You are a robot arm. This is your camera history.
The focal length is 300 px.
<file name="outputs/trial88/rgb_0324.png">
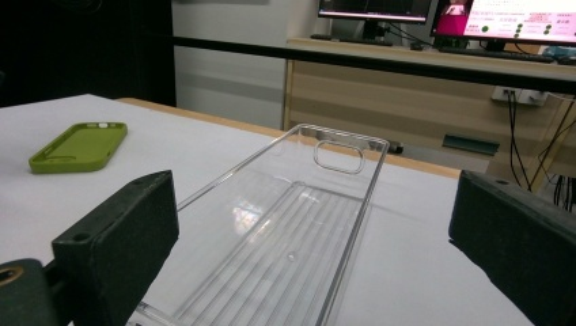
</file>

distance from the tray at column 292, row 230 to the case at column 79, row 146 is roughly 0.330 metres
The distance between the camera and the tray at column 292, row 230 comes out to 0.275 metres.
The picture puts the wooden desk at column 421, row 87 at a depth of 1.310 metres.
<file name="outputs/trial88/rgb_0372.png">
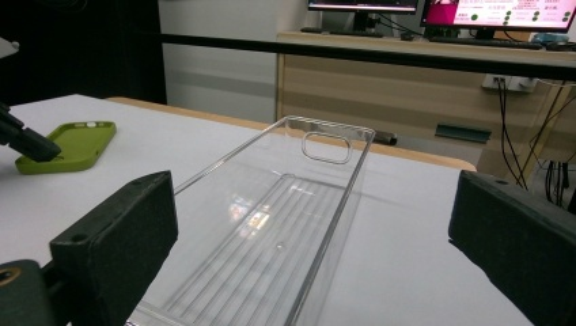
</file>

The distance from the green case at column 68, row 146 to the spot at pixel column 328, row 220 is 0.367 metres.
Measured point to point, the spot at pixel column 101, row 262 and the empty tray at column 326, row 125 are 0.278 metres apart.
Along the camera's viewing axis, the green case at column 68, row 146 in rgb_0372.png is 0.401 metres out.
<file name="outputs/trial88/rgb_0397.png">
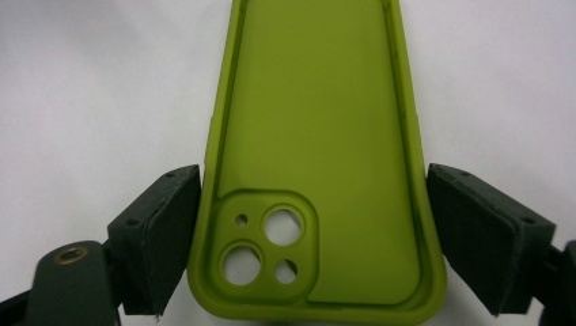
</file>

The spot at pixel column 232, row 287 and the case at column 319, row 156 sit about 0.048 metres from each other.
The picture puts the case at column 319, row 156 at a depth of 0.099 metres.
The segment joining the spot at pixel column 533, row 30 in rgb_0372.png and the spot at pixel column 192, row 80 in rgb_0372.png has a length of 1.736 metres.
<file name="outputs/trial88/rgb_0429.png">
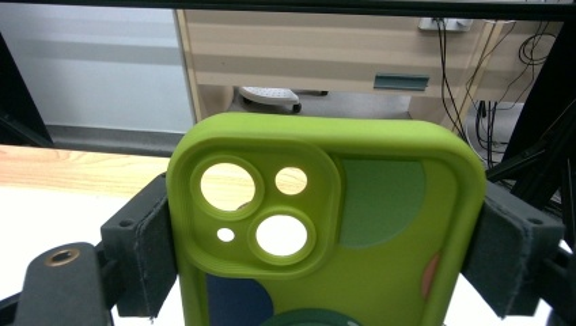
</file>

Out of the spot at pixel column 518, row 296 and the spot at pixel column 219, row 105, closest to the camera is the spot at pixel column 518, row 296.
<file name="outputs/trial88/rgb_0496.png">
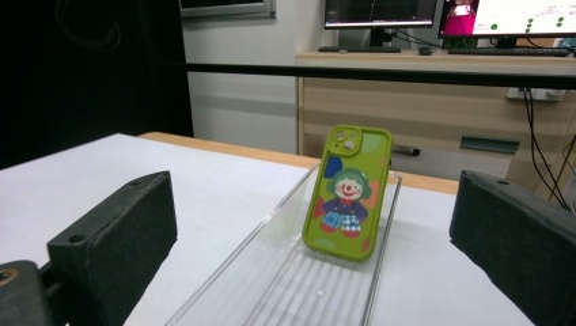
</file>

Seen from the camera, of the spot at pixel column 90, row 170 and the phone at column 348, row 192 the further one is the spot at pixel column 90, row 170.
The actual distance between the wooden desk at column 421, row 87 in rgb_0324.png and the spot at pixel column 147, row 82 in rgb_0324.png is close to 1.381 metres.
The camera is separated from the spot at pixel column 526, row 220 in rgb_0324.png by 0.069 metres.
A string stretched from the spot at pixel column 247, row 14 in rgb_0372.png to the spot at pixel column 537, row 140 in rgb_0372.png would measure 1.423 metres.
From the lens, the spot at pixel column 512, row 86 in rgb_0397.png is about 0.132 metres away.
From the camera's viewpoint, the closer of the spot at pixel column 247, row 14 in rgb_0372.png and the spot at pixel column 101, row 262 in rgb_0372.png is the spot at pixel column 101, row 262 in rgb_0372.png.
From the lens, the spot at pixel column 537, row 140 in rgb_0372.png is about 1.220 metres away.
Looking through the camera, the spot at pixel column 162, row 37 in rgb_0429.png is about 1.200 metres away.
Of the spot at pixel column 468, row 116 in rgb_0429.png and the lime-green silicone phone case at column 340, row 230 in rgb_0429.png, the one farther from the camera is the spot at pixel column 468, row 116 in rgb_0429.png.
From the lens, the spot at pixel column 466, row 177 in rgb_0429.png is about 0.070 metres away.
